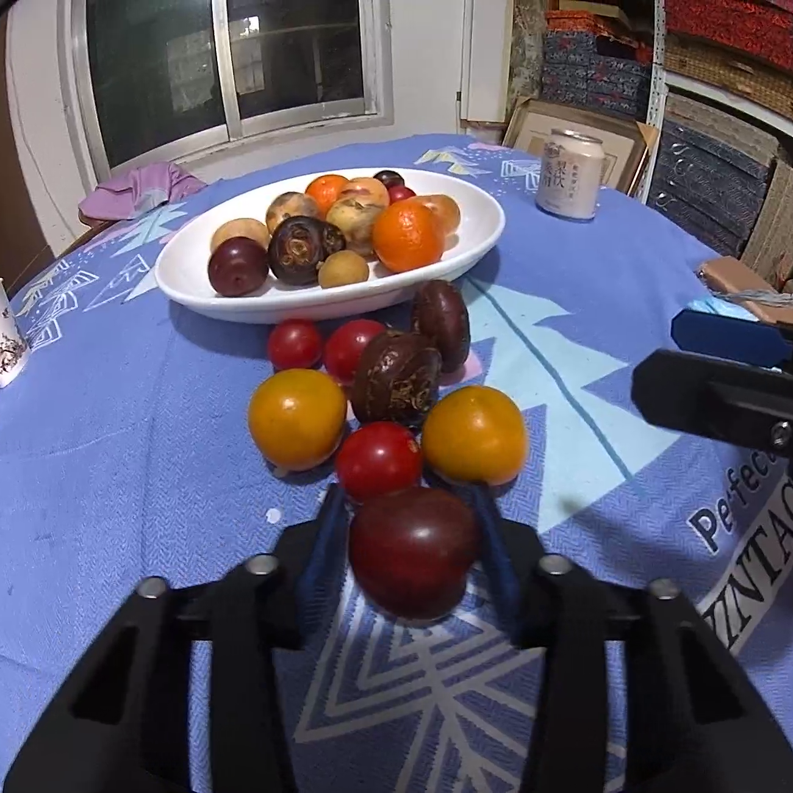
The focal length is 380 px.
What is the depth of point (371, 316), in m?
0.209
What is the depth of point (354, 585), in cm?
11.7
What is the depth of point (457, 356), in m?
0.162
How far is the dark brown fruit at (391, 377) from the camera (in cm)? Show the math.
Physical size ≈ 3.2 cm
Edge pixels: (356, 374), (438, 383)
Size in the image = √((438 − 356)² + (383 − 374)²) = 82 px
Depth = focal length × physical size / size in the image = 380 × 3.2 / 82 = 14.8 cm
